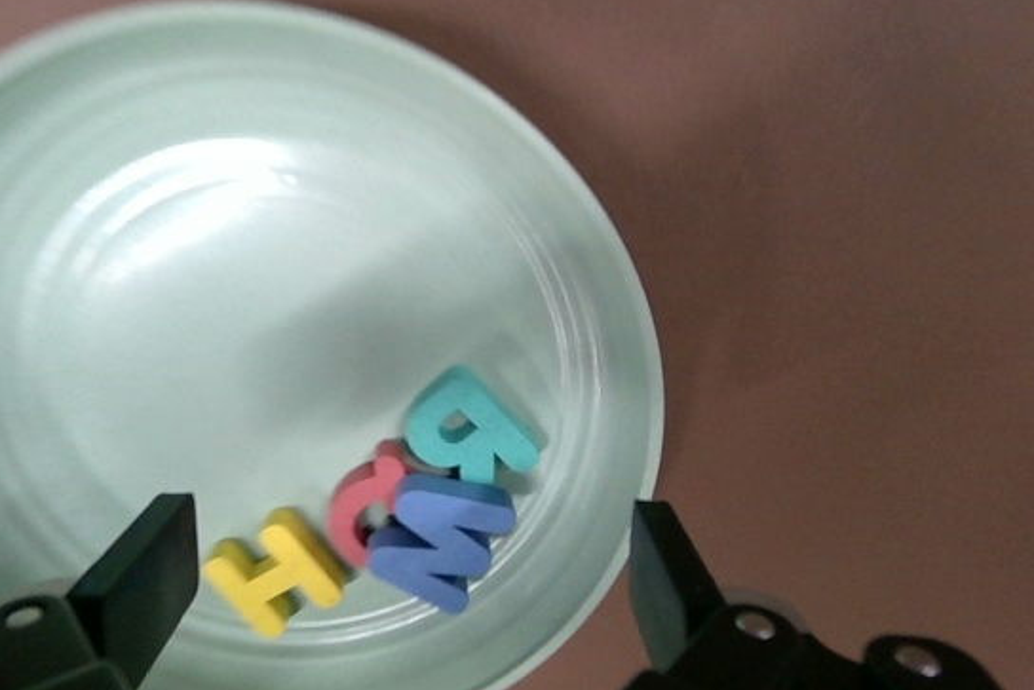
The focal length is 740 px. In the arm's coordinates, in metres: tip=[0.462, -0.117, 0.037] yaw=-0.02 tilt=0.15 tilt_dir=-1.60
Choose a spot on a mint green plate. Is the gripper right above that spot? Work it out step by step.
Mint green plate: at (179, 249)
Where the gripper would land: (423, 459)
Error right in the picture: about -0.061 m
Error up in the picture: about 0.058 m
Picture right, in the arm's axes = (cos(yaw), sin(yaw)) = (cos(-0.02), sin(-0.02)) = (1.000, -0.020)
Picture up, in the arm's axes = (-sin(yaw), cos(yaw)) = (0.020, 1.000)
Move = error right * picture right + error up * picture up = -0.061 * (1.000, -0.020) + 0.058 * (0.020, 1.000) = (-0.060, 0.059) m
Target = tip + move = (0.462, -0.117) + (-0.060, 0.059) = (0.402, -0.058) m
Distance to move = sqrt((-0.060)^2 + 0.059^2) = 0.084 m
Lined up (within 0.02 m)? 0.084 >= 0.02, so no
